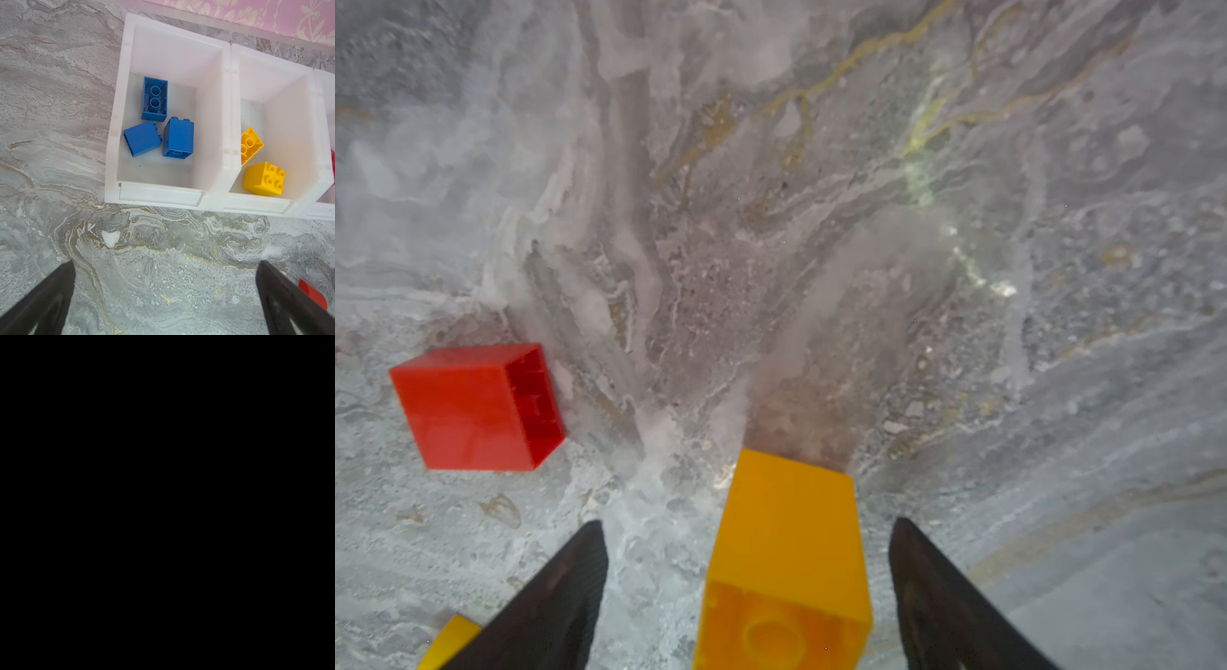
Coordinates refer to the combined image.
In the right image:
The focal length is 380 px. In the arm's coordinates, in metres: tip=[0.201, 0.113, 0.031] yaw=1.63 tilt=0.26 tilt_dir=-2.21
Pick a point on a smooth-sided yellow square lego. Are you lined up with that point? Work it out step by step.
Smooth-sided yellow square lego: at (784, 552)
Spot straight below the gripper: (740, 542)
Offset right in the image: about 0.013 m
Offset up in the image: about 0.010 m (as if seen from straight overhead; perspective puts the point's pixel below the landing spot)
Image right, in the arm's axes = (cos(yaw), sin(yaw)) = (cos(1.63), sin(1.63)) = (-0.059, 0.998)
Image up, in the arm's axes = (-sin(yaw), cos(yaw)) = (-0.998, -0.059)
Move = offset right * image right + offset up * image up = 0.013 * (-0.059, 0.998) + 0.010 * (-0.998, -0.059) = (-0.011, 0.012) m
New position = tip + move = (0.201, 0.113) + (-0.011, 0.012) = (0.190, 0.125) m
Length of the move = sqrt((-0.011)^2 + 0.012^2) = 0.016 m
Lined up (within 0.02 m)? 0.016 < 0.02, so yes
